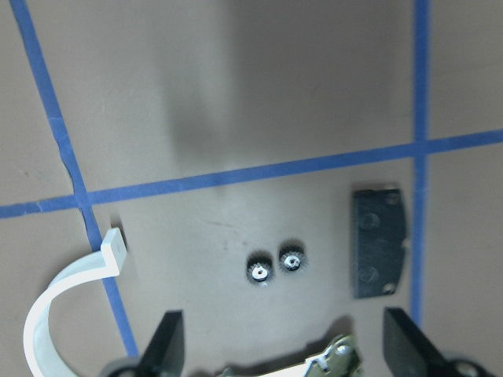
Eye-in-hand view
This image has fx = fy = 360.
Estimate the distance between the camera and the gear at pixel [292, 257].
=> 28 cm
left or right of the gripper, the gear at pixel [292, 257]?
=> right
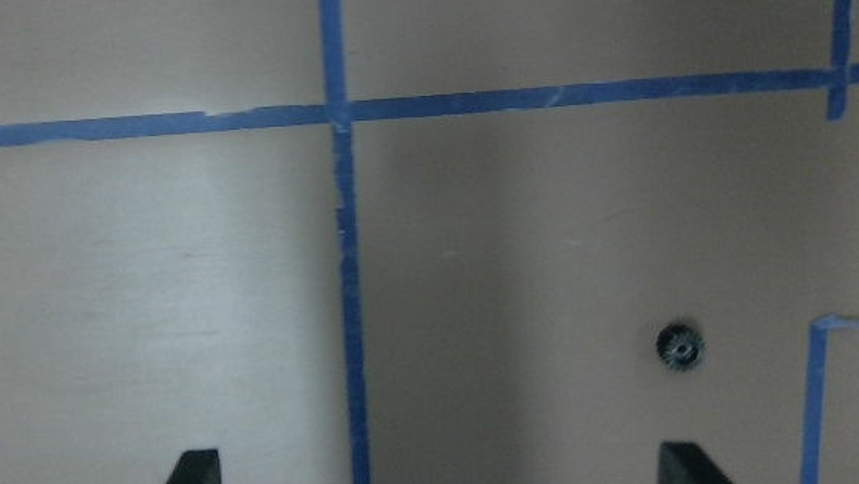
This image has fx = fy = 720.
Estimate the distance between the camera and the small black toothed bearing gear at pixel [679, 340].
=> 37 cm
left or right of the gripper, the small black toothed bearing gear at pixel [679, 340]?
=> right
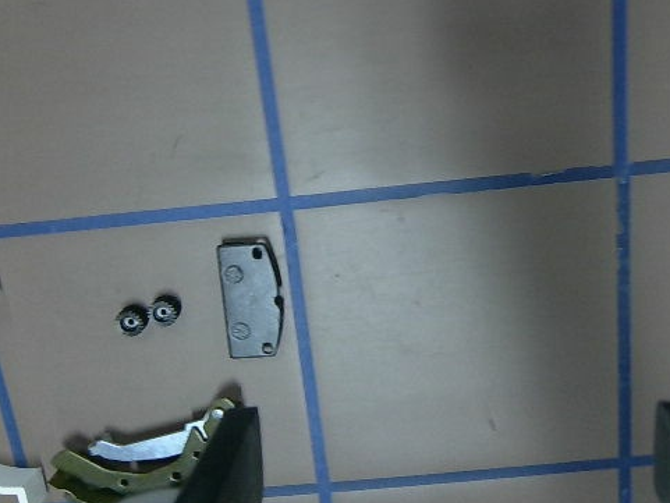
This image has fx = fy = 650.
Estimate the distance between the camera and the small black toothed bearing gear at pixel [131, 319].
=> 49 cm
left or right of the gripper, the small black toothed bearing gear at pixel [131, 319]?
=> left
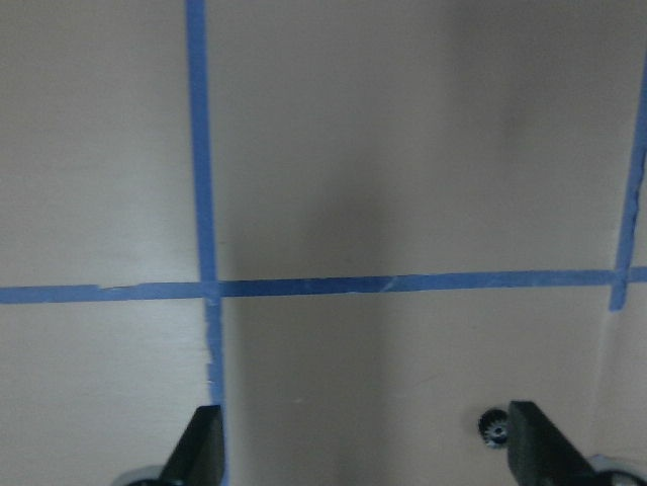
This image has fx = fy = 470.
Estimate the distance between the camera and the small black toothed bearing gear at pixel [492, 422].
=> 30 cm
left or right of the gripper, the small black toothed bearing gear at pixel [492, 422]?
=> right
